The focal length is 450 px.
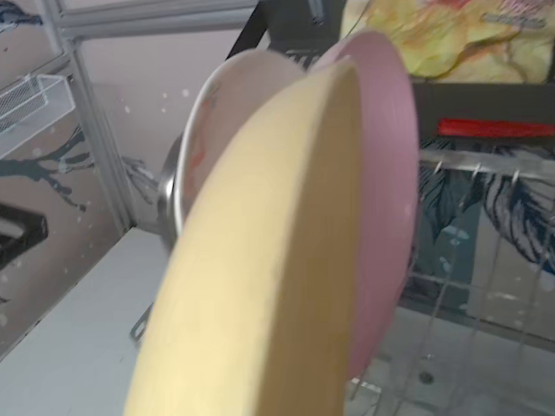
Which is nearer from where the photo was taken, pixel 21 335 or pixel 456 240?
pixel 456 240

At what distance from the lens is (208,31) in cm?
66.8

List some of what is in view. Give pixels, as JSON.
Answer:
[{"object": "tan plate", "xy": [244, 350]}]

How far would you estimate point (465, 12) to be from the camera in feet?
1.365

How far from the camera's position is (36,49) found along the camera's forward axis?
0.718 meters

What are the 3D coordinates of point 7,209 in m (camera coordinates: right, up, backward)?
(-0.160, 0.000, -0.238)

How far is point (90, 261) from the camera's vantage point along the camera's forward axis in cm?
91.5

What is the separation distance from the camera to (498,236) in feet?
2.200

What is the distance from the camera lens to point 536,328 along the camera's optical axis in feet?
2.325

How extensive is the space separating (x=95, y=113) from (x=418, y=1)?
1.996 feet

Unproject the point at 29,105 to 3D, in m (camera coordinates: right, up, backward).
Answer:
(-0.389, 0.157, -0.644)

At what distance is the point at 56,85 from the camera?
66.1 centimetres

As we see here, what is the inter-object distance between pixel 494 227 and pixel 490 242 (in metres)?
0.022

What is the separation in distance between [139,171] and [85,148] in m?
0.121

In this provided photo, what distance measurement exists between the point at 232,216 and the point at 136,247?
86.0 centimetres

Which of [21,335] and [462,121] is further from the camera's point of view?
[21,335]

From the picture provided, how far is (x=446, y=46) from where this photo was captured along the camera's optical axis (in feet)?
1.362
